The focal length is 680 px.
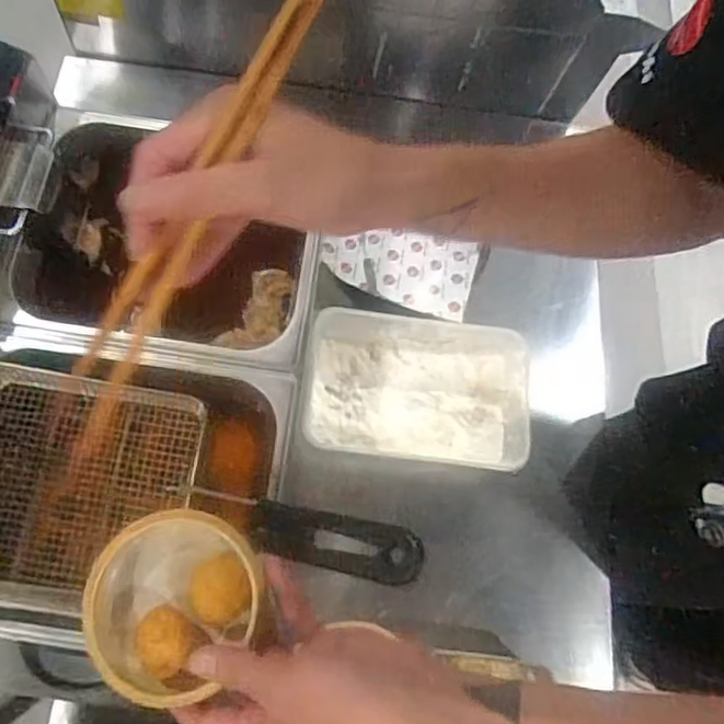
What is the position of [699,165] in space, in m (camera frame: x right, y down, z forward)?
(0.195, -0.117, 0.401)

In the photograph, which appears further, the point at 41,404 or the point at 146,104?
the point at 146,104

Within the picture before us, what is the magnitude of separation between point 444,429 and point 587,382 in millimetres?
633

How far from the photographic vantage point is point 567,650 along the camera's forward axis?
0.80 meters

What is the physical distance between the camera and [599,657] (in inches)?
31.61

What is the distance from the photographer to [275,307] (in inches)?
28.75

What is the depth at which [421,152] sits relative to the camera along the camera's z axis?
350 millimetres

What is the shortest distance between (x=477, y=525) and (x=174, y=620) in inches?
18.70

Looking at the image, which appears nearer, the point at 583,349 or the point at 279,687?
the point at 279,687

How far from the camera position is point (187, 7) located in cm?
80.3

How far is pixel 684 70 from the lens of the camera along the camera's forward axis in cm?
35.4

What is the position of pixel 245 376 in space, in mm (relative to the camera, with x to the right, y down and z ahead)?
(-117, 10, 674)

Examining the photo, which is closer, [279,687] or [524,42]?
[279,687]

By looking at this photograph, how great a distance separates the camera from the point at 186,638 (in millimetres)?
424

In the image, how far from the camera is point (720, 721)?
365 millimetres

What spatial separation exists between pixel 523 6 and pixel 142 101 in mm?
517

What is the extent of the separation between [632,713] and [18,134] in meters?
0.67

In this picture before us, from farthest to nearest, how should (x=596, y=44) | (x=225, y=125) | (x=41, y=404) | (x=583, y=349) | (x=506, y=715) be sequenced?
(x=583, y=349), (x=596, y=44), (x=41, y=404), (x=506, y=715), (x=225, y=125)

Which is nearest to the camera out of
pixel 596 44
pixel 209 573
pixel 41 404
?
pixel 209 573

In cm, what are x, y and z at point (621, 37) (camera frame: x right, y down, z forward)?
(31.4, -39.9, 81.0)

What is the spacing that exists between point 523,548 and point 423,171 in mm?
591

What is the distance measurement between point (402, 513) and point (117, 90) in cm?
67.9

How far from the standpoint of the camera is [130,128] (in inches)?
28.14
